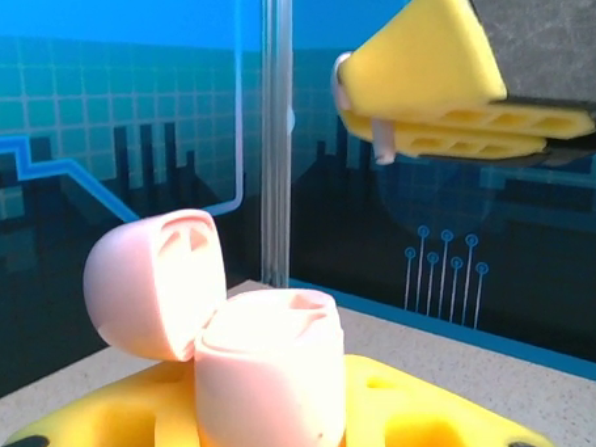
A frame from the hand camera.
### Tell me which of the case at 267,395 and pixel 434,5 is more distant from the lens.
pixel 434,5

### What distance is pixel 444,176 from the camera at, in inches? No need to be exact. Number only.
30

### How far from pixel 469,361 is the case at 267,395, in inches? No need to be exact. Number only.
27

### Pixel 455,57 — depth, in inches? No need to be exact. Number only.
5

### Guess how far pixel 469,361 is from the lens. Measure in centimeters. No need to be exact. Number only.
68

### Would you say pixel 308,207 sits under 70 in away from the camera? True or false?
true

